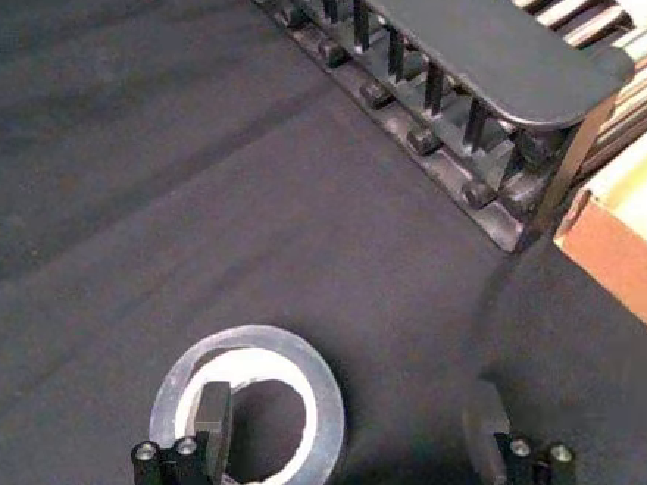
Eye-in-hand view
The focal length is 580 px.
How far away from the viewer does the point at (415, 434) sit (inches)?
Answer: The depth is 7.4 inches.
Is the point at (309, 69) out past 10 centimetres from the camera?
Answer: yes
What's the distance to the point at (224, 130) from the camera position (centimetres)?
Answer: Looks like 25.7 centimetres.
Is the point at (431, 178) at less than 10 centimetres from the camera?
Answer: no
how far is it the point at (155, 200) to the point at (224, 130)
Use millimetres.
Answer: Around 44 millimetres, point to point.
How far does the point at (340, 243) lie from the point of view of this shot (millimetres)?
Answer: Estimated at 225 millimetres.
